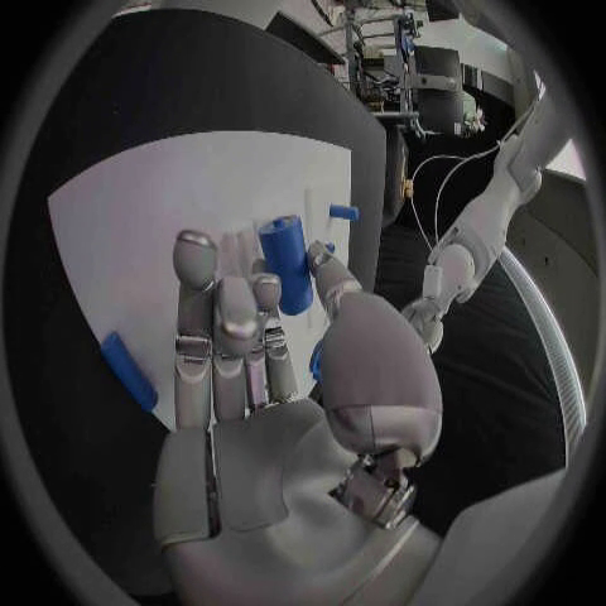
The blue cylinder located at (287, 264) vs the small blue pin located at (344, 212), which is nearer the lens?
The blue cylinder is the nearer one.
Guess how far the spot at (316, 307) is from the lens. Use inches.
11.3 in, roughly.
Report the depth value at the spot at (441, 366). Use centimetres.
The camera is 79.6 cm from the spot at (441, 366).
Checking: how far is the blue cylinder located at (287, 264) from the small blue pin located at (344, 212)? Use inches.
Somewhere around 5.7 in.
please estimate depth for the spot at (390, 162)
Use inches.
40.4 in from the camera.
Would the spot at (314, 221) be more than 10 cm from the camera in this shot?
yes
